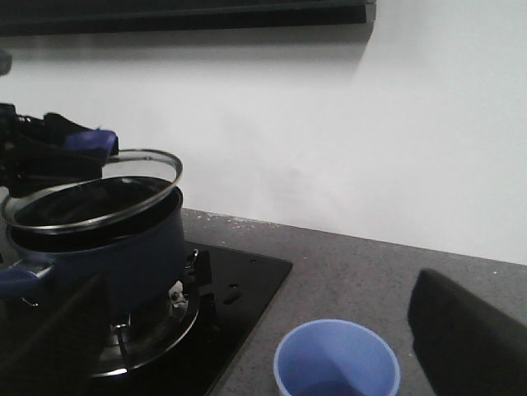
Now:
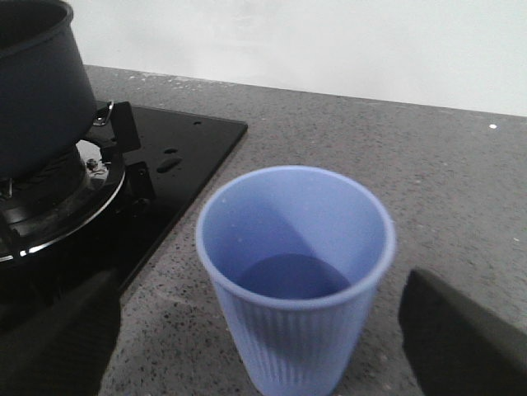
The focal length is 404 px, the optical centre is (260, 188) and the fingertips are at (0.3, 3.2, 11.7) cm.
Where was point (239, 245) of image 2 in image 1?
[296, 374]
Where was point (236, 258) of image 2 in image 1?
[295, 383]
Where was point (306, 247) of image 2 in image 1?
[342, 377]
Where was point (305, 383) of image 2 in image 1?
out of view
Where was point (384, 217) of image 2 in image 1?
[393, 361]
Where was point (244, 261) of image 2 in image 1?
[300, 385]
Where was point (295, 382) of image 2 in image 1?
out of view
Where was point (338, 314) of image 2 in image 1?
out of view
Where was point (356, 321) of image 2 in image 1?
out of view
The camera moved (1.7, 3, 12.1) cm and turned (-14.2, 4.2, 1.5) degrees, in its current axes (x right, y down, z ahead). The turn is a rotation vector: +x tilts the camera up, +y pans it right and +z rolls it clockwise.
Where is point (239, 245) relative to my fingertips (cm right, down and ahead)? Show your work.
Same point in image 1: (296, 374)
Lens distortion: small
Without the rotation = (296, 374) rotated by (14.2, -4.2, -1.5) degrees = (268, 262)
Disparity in x = 268 - 239 = 29 px
Pixels from centre = 268 - 260 = 8 px
Depth = (focal length * move right - pixels from centre * move ahead) / disparity = (404 * 1.7 - 8 * 12.1) / 29 = (686.8 - 96.8) / 29 = 590 / 29 = 20.3 cm
Right of the camera = (x - centre x) * depth / focal length = (239 - 260) * 20.3 / 404 = -1.1 cm
Down from the camera = (y - centre y) * depth / focal length = (245 - 188) * 20.3 / 404 = 2.9 cm
From the fingertips = (right, down, depth) - fingertips = (-1.1, 2.9, 20.3) - (0.3, 3.2, 11.7) = (-1.4, -0.3, 8.6) cm
If I closed now, would that point be between the fingertips? no
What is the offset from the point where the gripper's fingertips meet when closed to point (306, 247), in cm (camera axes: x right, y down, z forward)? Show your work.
Same point in image 1: (342, 377)
Lens distortion: small, but the shift is too small to rely on once the turn is undone
Depth by eye ≈ 21.9 cm
Right of the camera = (x - centre x) * depth / focal length = (306 - 260) * 21.9 / 404 = 2.5 cm
Down from the camera = (y - centre y) * depth / focal length = (247 - 188) * 21.9 / 404 = 3.2 cm
From the fingertips = (right, down, depth) - fingertips = (2.5, 3.2, 21.9) - (0.3, 3.2, 11.7) = (2.2, 0.0, 10.2) cm
If I closed now, would that point be between the fingertips? no
